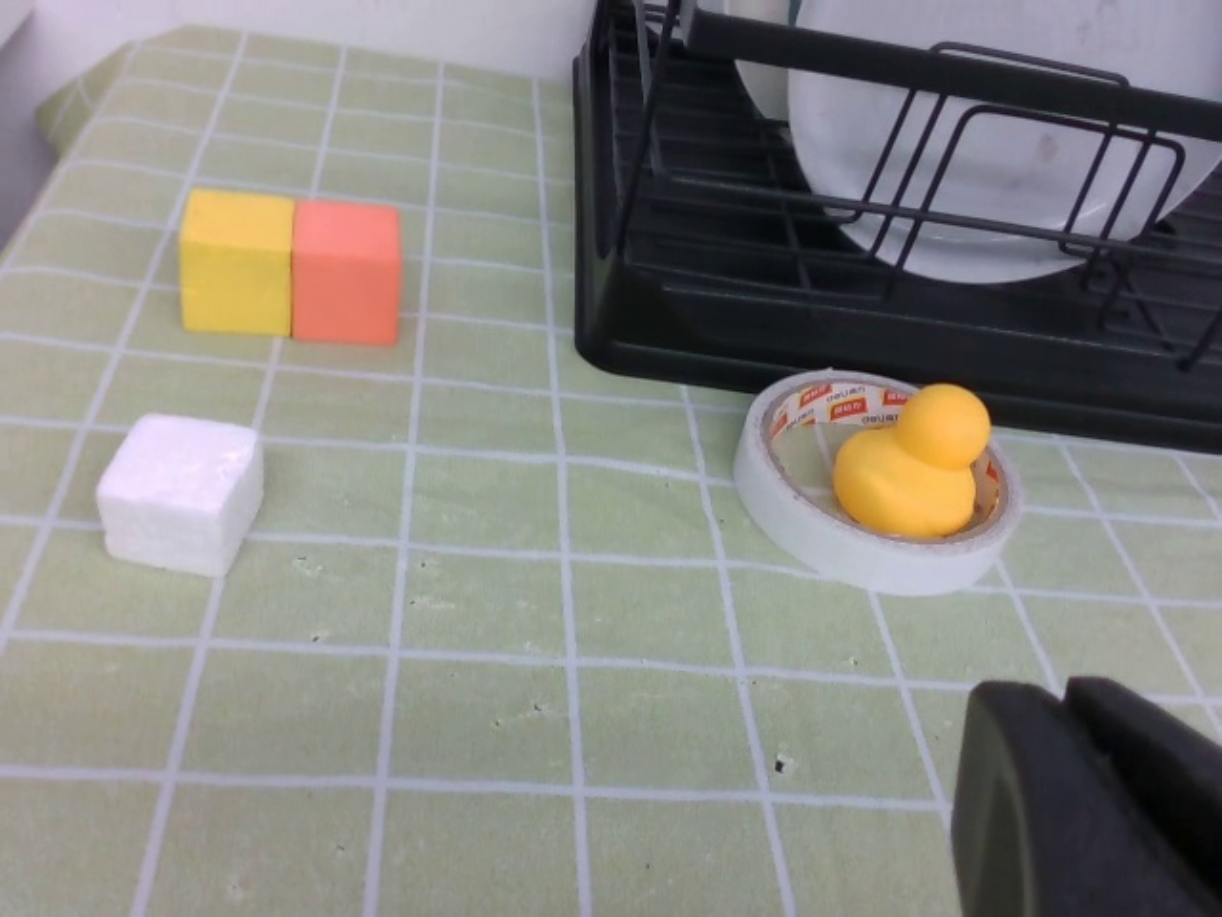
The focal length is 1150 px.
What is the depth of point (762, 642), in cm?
35.5
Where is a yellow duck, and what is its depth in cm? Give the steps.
Location: (902, 478)
Edges: (893, 534), (926, 387)
Size in pixels = √((926 - 893)² + (534 - 387)²) = 151 px
Actual size ≈ 5.3 cm
Distance from the camera = focal length × actual size / size in pixels = 1150 × 5.3 / 151 = 40.4 cm
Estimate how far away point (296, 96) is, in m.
0.589
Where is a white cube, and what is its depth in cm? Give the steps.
Location: (180, 488)
Edges: (100, 479), (258, 507)
Size in pixels = √((258 - 100)² + (507 - 479)²) = 160 px
Actual size ≈ 4.5 cm
Distance from the camera = focal length × actual size / size in pixels = 1150 × 4.5 / 160 = 32.3 cm
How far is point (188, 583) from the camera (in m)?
0.334
